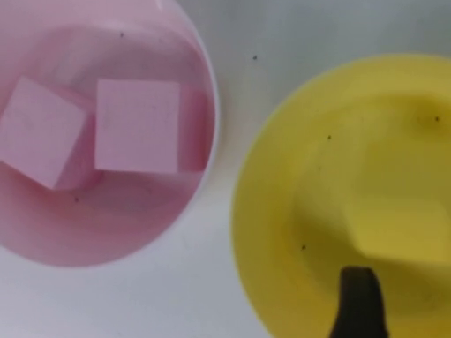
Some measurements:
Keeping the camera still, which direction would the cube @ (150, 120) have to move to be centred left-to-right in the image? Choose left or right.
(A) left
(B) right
B
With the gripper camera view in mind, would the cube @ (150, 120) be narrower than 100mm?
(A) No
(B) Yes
B
